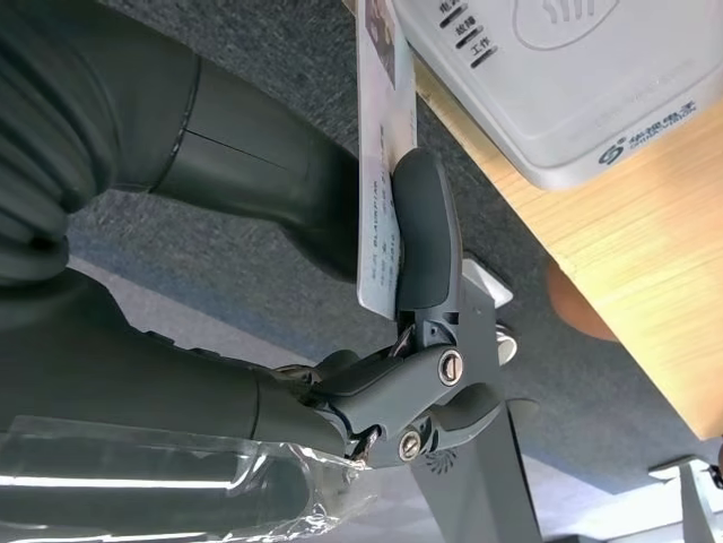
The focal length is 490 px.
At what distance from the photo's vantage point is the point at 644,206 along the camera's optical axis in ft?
0.77

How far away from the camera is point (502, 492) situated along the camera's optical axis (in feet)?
3.37

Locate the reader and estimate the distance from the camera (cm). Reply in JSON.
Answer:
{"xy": [592, 79], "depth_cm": 15.2}

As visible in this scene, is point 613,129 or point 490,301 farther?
point 490,301

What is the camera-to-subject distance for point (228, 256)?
130.6 cm

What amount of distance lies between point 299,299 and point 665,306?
1221mm

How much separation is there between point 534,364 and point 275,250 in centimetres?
113.5

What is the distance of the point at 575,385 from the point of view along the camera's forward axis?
200.6 cm

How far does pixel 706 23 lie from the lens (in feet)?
0.45

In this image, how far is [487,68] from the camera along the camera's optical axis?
0.507 ft

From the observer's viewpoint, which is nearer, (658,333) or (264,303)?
(658,333)

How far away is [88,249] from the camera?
126.3 cm

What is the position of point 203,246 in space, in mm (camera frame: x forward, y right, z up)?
(1272, -396, 64)

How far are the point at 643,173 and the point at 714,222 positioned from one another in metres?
0.07

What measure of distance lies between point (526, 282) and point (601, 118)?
4.487ft

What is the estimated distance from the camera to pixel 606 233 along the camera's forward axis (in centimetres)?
24.7

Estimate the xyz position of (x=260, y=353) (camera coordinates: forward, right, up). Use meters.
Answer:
(1.664, -0.335, -0.275)
